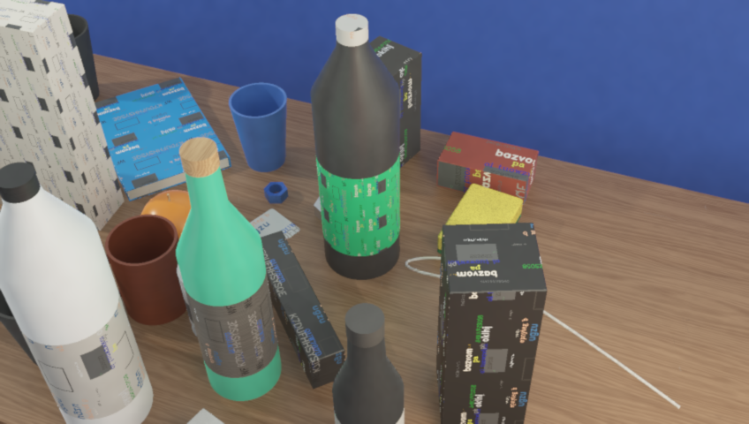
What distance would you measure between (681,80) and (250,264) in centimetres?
72.9

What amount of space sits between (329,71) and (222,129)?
401 mm

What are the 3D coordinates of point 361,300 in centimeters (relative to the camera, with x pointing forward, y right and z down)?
(97.9, -1.4, 9.9)

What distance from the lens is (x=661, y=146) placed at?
129.6 cm

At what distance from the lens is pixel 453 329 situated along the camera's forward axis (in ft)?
2.45

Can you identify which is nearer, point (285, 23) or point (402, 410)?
point (402, 410)

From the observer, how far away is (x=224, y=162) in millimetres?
1139

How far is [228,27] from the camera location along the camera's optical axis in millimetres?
1460

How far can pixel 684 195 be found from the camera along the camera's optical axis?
108.8 centimetres

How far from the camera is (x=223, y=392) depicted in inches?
34.84

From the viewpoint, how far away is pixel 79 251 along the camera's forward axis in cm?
70.9

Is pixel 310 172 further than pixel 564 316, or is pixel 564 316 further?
pixel 310 172

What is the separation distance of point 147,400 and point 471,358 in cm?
33.2

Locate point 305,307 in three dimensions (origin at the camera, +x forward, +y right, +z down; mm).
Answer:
(914, -72, 100)

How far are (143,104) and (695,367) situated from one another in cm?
78.4

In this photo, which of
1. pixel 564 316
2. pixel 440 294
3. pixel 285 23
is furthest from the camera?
pixel 285 23

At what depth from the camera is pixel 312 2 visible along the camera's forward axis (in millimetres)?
1360
